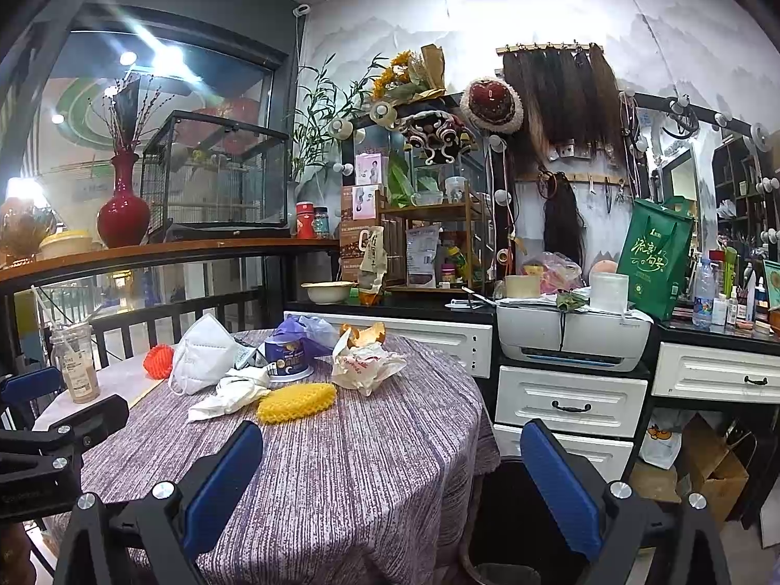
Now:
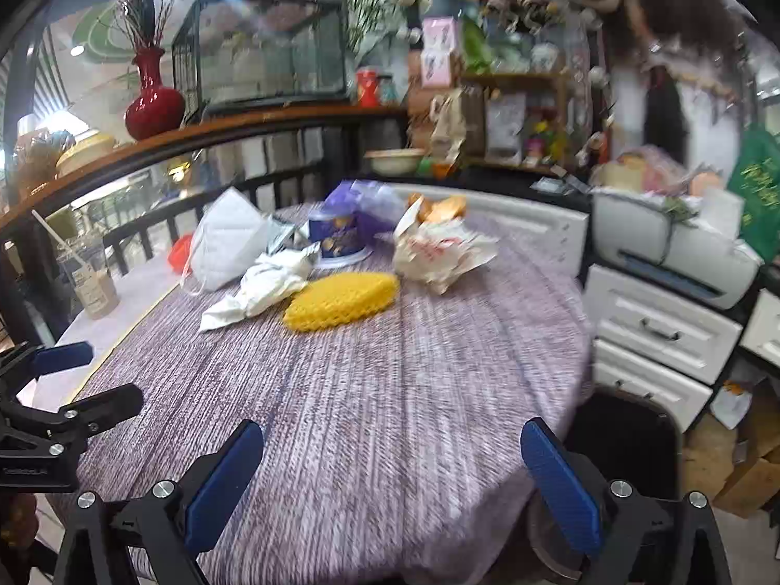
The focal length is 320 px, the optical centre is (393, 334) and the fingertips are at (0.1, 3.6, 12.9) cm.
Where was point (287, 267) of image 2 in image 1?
[253, 379]
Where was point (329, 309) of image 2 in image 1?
[290, 407]
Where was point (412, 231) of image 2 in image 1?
[344, 353]
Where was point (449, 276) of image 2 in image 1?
[372, 383]
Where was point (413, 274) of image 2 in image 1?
[346, 384]
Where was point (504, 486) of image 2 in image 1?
[417, 497]
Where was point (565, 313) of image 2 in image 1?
[459, 400]
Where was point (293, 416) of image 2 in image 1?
[274, 470]
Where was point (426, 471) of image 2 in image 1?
[365, 490]
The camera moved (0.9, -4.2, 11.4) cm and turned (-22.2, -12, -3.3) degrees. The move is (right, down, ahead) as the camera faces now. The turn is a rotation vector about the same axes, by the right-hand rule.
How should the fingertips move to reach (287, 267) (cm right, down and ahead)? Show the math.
In image 1: (253, 379)
Lens distortion: too large to triangulate
Estimated depth ≈ 32.5 cm
Right of the camera ≈ -11.4 cm
Down from the camera ≈ -7.2 cm
From the fingertips = (right, down, depth) - fingertips = (-11.4, -7.2, 32.5) - (0.1, 3.6, 12.9) = (-11.5, -10.8, 19.6) cm
Is that point where the fingertips would close? no
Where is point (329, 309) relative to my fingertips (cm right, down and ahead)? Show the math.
In image 1: (290, 407)
Lens distortion: too large to triangulate
Estimated depth ≈ 25.8 cm
Right of the camera = (x - centre x) * depth / focal length = (329 - 393) * 25.8 / 320 = -5.2 cm
Down from the camera = (y - centre y) * depth / focal length = (309 - 334) * 25.8 / 320 = -2.0 cm
From the fingertips = (right, down, depth) - fingertips = (-5.2, -2.0, 25.8) - (0.1, 3.6, 12.9) = (-5.3, -5.6, 12.9) cm
Is that point where the fingertips would close? no
